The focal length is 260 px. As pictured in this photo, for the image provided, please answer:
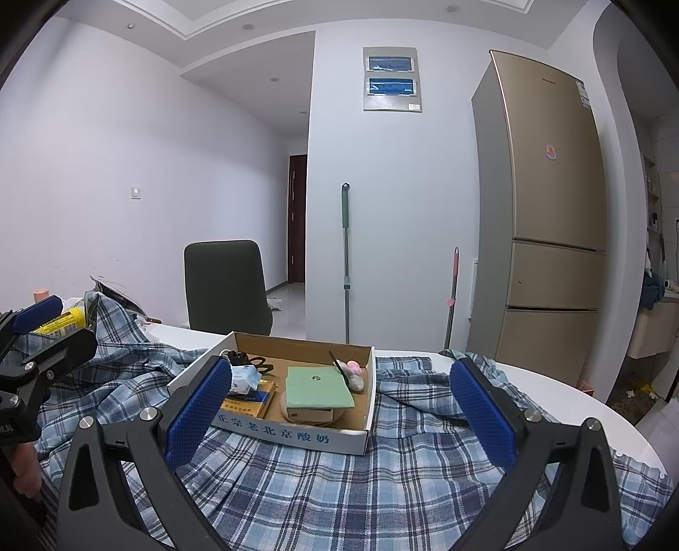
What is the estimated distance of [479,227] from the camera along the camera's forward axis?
4.008 feet

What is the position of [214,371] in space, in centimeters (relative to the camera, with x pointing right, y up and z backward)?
(-4.7, -3.4, -8.8)

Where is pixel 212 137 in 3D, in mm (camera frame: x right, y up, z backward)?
(-1273, 1474, -2113)

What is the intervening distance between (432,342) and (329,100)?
5.032ft

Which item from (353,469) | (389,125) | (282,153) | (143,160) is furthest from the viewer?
(282,153)

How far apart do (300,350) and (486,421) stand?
362mm

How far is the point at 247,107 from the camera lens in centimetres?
246.4

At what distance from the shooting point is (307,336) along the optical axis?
1.564 metres

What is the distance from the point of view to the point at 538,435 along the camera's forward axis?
0.162 ft

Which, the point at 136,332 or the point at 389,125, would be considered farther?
the point at 389,125

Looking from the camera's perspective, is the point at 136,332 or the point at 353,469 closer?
the point at 353,469

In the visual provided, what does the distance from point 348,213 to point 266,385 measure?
1168 mm

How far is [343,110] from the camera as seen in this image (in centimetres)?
125.4

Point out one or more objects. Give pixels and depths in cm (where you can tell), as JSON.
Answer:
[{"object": "brown box", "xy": [309, 413], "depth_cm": 25.0}, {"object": "pale green paper sleeve", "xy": [318, 388], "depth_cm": 27.5}, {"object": "gold-coloured refrigerator", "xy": [551, 211], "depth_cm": 69.2}, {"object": "white tabletop", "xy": [551, 394]}, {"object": "green-handled mop", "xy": [346, 263], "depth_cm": 141.3}]

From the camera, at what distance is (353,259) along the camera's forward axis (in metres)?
1.413

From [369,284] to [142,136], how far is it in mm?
1973

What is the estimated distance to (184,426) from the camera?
0.206 ft

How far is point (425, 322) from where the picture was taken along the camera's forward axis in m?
1.389
